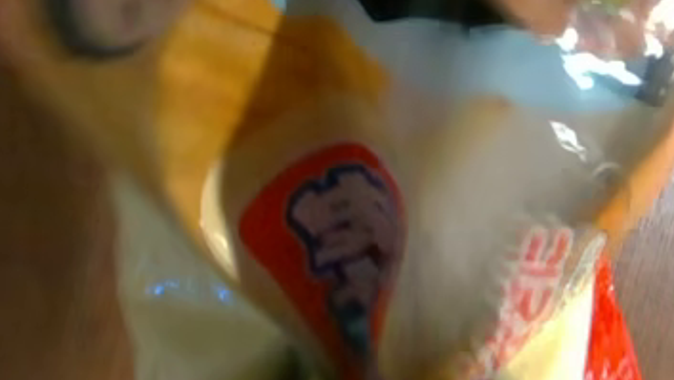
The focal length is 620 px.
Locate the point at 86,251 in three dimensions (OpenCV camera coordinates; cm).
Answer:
(-8.5, 2.1, 22.0)

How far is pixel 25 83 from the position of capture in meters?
0.208

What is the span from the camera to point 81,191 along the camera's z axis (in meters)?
0.217

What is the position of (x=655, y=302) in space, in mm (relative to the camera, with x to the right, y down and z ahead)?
(139, 49, 265)

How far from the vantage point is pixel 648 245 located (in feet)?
0.855

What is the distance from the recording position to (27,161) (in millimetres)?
212

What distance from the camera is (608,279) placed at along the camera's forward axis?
0.833 ft

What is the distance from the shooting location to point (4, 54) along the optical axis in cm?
20.5

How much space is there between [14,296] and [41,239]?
0.021 meters

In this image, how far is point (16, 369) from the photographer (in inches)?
8.72

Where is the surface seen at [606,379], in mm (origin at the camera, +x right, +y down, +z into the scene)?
(102, 71, 234)

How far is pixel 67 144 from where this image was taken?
0.700 ft

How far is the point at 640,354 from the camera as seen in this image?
267 millimetres
